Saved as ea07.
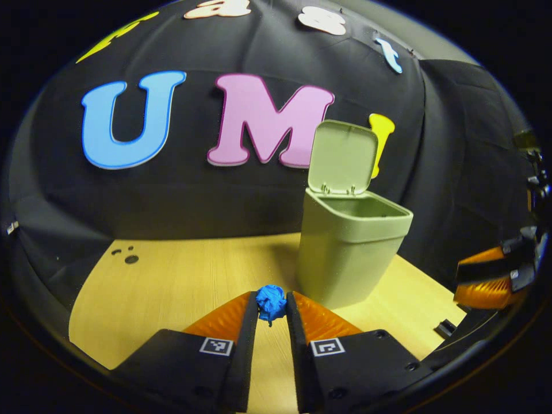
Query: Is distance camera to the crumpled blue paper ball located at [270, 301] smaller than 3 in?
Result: no
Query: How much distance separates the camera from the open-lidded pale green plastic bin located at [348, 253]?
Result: 11.5 in
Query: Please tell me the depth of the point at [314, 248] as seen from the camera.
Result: 14.6 in
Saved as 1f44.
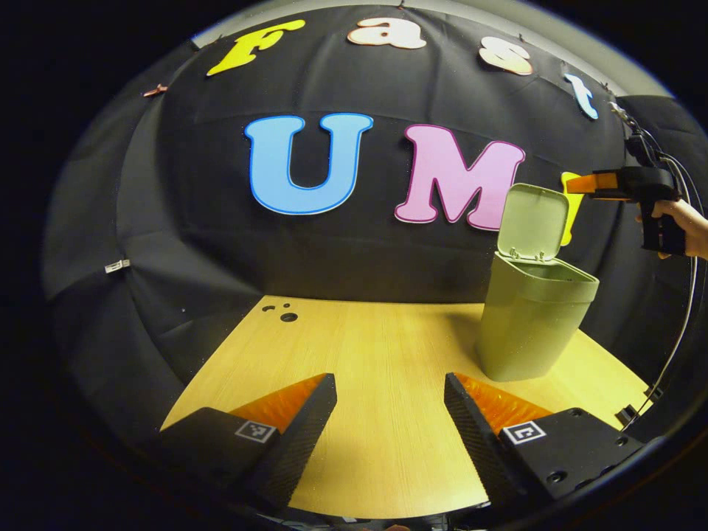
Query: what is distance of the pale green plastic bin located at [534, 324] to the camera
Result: 13.2 in
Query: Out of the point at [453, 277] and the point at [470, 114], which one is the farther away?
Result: the point at [453, 277]
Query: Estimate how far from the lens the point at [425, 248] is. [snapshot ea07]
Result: 29.7 in
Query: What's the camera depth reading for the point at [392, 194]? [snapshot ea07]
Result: 31.8 in
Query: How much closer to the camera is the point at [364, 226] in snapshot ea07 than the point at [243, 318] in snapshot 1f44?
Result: 15.9 in
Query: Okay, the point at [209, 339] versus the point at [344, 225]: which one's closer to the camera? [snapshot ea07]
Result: the point at [209, 339]
